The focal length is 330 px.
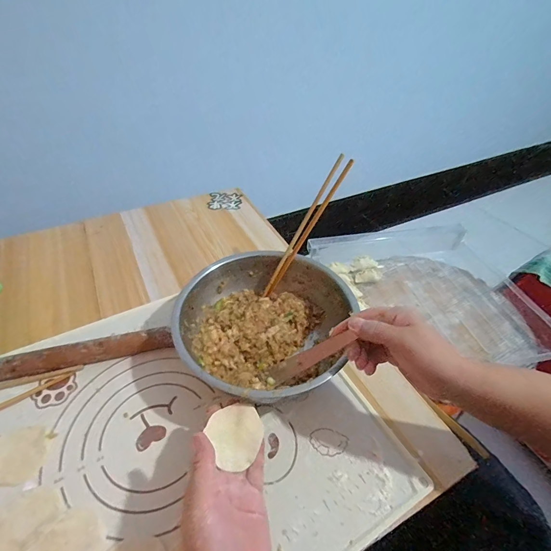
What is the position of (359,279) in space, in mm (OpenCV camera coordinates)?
(178, 9, 709)

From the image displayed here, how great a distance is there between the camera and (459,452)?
37.8 cm

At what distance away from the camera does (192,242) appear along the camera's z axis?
65.2 cm

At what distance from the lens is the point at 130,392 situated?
418 mm

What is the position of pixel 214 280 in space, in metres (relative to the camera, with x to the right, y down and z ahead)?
(-0.090, 0.007, 0.490)

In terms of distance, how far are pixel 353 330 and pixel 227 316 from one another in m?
0.204

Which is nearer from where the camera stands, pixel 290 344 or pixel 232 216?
pixel 290 344

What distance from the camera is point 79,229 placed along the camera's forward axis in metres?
0.661

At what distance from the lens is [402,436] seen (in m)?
0.390

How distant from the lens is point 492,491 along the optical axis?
425 mm

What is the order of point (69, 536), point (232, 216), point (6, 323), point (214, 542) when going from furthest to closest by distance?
1. point (232, 216)
2. point (6, 323)
3. point (69, 536)
4. point (214, 542)

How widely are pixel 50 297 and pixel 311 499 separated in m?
0.480

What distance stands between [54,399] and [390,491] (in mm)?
403

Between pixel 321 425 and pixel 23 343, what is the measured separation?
1.370 feet

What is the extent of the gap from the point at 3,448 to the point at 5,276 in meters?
0.314

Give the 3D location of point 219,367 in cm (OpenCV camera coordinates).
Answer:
(-7.2, 11.8, 42.9)

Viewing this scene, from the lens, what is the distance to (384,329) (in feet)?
1.049

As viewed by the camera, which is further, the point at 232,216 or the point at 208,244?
the point at 232,216

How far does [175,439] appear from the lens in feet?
1.245

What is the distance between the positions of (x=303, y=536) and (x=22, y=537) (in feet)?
0.849

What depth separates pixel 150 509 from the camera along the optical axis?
0.331 metres

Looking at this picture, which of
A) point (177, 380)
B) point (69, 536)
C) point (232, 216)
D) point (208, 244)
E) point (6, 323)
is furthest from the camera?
point (232, 216)

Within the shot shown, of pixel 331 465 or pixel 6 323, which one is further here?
pixel 6 323
